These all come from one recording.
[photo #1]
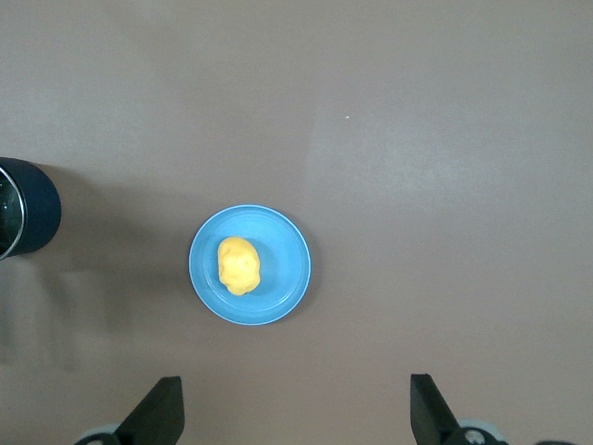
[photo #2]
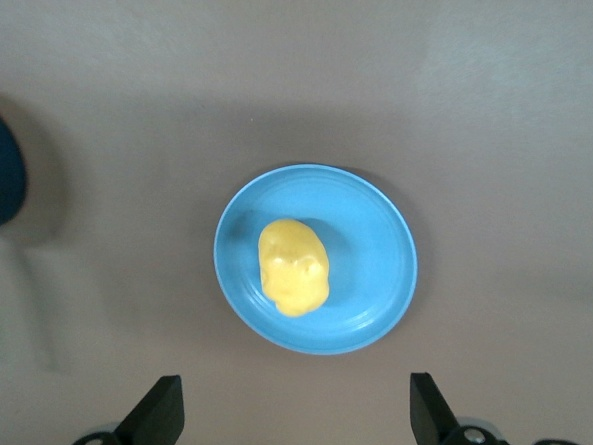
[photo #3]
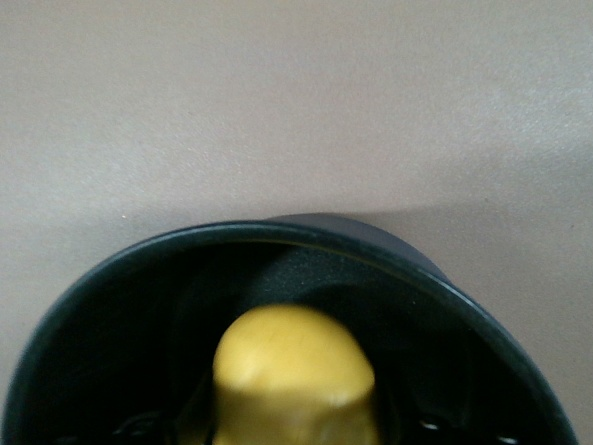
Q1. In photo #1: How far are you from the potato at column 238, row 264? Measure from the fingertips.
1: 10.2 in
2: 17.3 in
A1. 2

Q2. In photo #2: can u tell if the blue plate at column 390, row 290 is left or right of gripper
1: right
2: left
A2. 1

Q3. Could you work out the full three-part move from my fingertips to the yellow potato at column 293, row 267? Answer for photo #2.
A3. left by 0.5 in; up by 0.7 in; forward by 7.0 in

